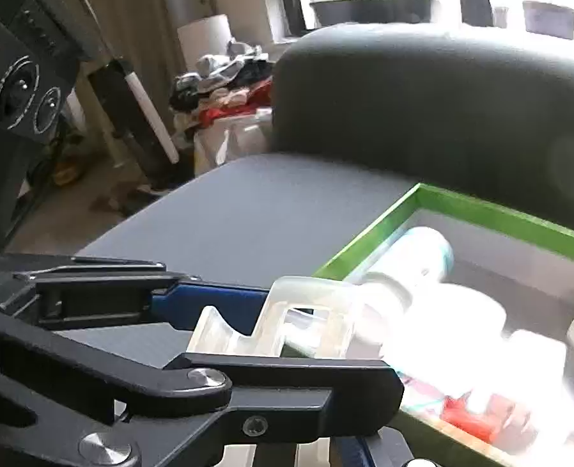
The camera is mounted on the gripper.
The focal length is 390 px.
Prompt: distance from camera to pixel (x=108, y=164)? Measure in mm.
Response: 2281

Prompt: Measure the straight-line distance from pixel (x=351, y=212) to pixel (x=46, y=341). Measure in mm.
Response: 409

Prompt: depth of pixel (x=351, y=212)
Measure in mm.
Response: 453

